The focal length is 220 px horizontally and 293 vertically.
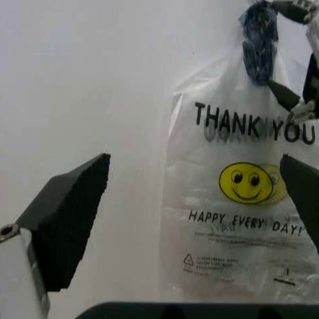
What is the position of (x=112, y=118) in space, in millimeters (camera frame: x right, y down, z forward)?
(-81, -54, 388)

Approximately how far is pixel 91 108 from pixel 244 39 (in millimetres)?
299

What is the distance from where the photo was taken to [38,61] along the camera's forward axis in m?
0.359

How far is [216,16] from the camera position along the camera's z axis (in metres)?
0.399

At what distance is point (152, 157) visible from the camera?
40.7 cm

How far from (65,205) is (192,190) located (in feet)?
1.064

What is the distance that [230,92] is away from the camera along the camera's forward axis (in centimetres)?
39.4

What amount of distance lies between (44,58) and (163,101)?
0.201 m

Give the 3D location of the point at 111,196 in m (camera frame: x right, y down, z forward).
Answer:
(-0.087, 0.051, 0.403)

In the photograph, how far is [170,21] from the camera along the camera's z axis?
38.7 cm

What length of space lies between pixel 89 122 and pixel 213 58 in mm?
244

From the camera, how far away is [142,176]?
0.408 metres

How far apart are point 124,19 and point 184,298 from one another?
15.67 inches

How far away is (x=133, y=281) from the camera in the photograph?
1.405 ft

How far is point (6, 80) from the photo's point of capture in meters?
0.354

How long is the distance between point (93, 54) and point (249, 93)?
284mm

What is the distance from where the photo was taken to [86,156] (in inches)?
15.25

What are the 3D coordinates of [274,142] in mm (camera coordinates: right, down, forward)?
(225, -25, 403)
